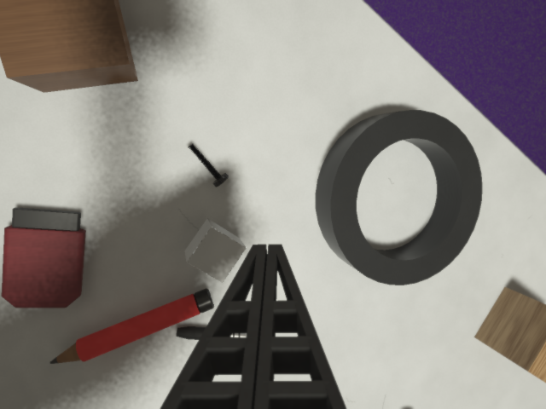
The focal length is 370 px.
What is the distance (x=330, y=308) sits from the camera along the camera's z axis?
24.8cm

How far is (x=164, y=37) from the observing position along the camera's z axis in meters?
0.196

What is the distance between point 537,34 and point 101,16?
154.2 centimetres

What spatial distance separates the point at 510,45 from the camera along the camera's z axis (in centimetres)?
120.6

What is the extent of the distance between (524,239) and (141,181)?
28.7 centimetres

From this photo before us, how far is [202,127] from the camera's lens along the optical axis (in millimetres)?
208

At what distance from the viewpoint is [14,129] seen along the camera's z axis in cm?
18.6

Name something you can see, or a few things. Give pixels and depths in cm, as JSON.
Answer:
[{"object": "plug", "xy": [195, 332], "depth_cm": 21.9}, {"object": "bolt", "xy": [210, 167], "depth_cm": 20.6}, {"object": "marker", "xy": [136, 327], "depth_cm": 20.4}, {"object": "cube", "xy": [214, 250], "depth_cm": 19.8}]

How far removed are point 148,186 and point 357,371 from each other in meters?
0.191

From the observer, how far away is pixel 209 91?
206 mm

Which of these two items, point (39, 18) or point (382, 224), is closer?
point (39, 18)

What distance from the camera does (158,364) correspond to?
22.3 cm

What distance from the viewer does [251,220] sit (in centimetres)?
22.4

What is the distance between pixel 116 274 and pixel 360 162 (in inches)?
5.93

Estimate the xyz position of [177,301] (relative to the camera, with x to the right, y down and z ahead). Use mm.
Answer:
(-54, 55, 213)

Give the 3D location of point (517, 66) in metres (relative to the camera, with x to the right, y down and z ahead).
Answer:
(0.839, -0.475, 1.226)

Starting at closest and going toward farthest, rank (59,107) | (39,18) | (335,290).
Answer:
(39,18) → (59,107) → (335,290)
